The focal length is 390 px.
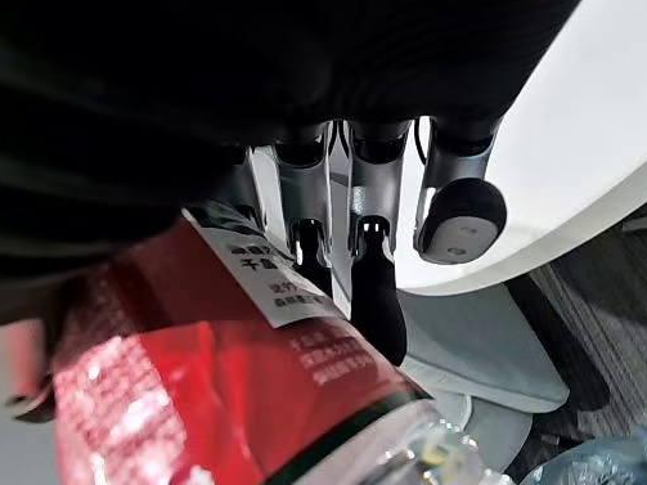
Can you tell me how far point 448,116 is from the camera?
0.08 metres

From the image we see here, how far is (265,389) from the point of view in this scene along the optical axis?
0.06 m

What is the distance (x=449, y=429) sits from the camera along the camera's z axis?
64 mm

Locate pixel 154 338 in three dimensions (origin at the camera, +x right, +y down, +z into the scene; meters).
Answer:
(-0.028, 0.016, 0.066)

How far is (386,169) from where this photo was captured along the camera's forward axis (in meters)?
0.12

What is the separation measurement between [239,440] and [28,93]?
49 mm

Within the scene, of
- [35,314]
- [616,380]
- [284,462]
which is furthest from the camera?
[616,380]

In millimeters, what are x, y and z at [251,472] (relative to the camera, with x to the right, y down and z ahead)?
(-9, 30, 50)

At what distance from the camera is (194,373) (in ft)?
0.20

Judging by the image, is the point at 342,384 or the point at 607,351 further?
the point at 607,351

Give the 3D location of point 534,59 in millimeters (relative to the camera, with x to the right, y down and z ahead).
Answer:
(36, -31, 65)

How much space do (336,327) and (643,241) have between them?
2.695ft

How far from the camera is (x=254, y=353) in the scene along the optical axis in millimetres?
63

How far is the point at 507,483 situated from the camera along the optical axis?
2.43 inches

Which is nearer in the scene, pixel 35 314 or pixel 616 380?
pixel 35 314

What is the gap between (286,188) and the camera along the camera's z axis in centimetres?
13.3

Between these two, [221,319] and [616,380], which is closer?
[221,319]

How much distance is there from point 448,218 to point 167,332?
80 millimetres

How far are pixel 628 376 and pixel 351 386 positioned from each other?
787 mm

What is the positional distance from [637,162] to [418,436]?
165mm

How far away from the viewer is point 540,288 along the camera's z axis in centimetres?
83.0

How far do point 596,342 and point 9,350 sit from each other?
849 millimetres

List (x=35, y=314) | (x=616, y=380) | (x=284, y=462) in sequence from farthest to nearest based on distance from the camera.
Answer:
1. (x=616, y=380)
2. (x=35, y=314)
3. (x=284, y=462)
